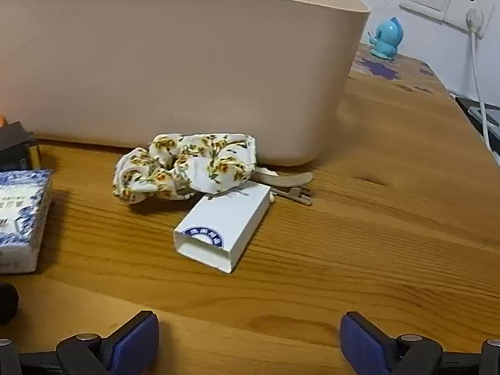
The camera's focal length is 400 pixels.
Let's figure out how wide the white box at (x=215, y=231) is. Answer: About 32 millimeters
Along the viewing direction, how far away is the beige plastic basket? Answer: About 200 millimeters
